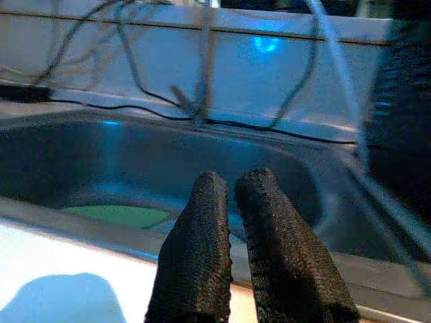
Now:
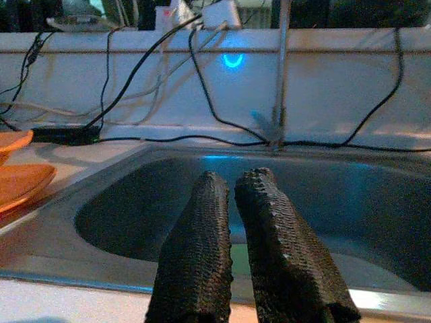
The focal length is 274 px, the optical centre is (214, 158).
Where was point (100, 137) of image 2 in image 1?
[48, 98]
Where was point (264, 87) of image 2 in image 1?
[191, 64]
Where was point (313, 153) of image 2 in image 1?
[228, 132]
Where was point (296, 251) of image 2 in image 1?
on the gripper
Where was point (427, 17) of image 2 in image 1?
[356, 6]
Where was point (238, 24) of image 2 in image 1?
out of view
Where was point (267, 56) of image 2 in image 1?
[194, 33]
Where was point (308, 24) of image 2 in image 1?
[242, 4]
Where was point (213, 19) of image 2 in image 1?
out of view
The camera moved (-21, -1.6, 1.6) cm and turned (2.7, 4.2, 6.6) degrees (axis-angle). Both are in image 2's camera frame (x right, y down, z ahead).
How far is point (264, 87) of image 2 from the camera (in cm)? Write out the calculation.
Match in image 1: (191, 64)
Lens distortion: small
With the camera's turn undone = (191, 64) rotated by (-2.7, -4.2, -6.6) degrees = (161, 82)
Disparity in x = 161 - 264 = -103 px
Pixels from centre = 161 - 214 = -53 px
Depth = (focal length * move right - pixels from centre * move ahead) / disparity = (274 * (-21) - (-53) * 1.6) / (-103) = (-5754 - (-84.8)) / (-103) = -5669.2 / (-103) = 55.0 cm
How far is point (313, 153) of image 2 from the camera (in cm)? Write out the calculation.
Match in image 1: (228, 132)
Lens distortion: small
With the camera's turn undone = (228, 132) rotated by (-2.7, -4.2, -6.6) degrees = (206, 145)
Disparity in x = 206 - 313 = -107 px
Pixels from centre = 206 - 214 = -8 px
Depth = (focal length * move right - pixels from centre * move ahead) / disparity = (274 * (-21) - (-8) * 1.6) / (-107) = (-5754 - (-12.8)) / (-107) = -5741.2 / (-107) = 53.7 cm
